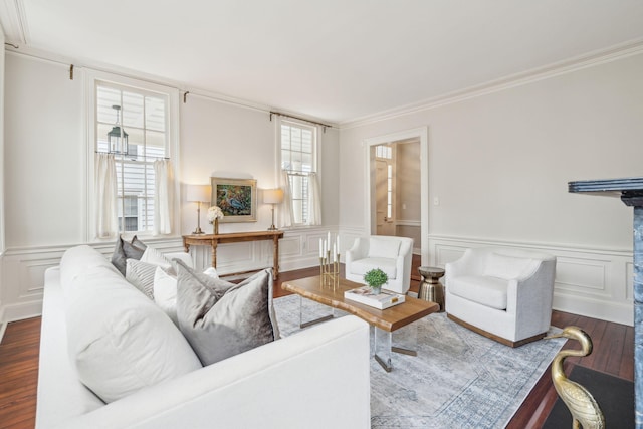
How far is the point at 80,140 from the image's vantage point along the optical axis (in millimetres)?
3416

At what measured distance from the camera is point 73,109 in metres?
3.38

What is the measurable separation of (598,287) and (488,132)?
2103 millimetres

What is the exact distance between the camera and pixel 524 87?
12.2ft

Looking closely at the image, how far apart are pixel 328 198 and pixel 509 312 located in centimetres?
382

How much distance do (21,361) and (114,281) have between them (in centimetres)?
201

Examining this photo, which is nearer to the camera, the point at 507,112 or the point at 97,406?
the point at 97,406

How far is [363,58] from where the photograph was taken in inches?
131

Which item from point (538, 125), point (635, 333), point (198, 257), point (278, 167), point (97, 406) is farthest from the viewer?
point (278, 167)

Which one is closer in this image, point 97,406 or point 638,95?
point 97,406

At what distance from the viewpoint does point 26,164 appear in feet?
10.3

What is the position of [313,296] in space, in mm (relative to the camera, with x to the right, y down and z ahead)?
(-64, 694, 2650)

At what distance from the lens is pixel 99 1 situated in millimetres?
2416

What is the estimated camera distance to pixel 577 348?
8.22ft

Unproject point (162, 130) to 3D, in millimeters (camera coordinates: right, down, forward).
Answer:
(-2032, -1077, 4012)

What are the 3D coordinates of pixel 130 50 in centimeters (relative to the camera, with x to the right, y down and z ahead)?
(-195, -167, 320)

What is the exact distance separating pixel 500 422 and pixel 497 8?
2.87 m

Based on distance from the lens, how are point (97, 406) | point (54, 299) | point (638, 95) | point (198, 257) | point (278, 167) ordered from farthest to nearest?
point (278, 167) > point (198, 257) > point (638, 95) > point (54, 299) > point (97, 406)

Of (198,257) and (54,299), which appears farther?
(198,257)

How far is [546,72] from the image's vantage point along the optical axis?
354 cm

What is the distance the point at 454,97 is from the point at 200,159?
11.8 ft

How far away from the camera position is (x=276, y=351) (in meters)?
0.91

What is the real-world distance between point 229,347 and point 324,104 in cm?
440
